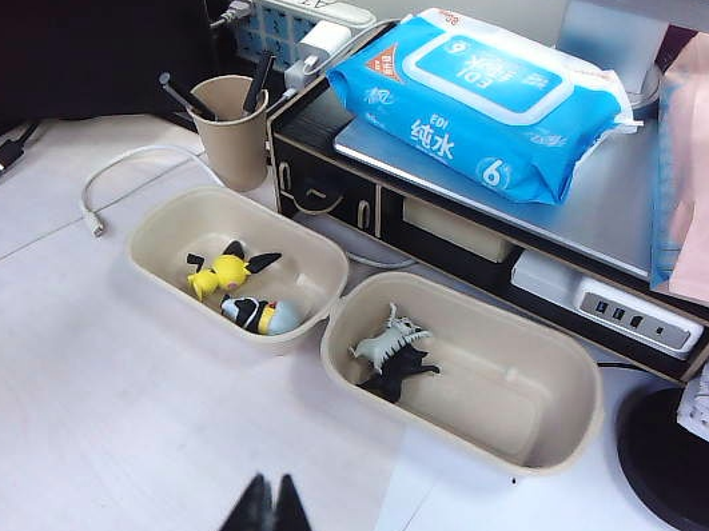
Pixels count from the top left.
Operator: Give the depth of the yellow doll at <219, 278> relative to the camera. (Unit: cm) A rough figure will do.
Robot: Somewhere near 51 centimeters.
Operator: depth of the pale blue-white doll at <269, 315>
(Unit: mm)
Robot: About 464 millimeters.
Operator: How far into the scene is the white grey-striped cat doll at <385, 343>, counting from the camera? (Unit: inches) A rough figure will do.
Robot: I'd estimate 18 inches.
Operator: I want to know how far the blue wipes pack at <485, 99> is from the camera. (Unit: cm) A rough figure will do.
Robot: Roughly 43 centimeters.
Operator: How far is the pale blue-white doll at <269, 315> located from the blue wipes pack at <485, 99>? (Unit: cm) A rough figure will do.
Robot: About 22 centimeters, straight-line.
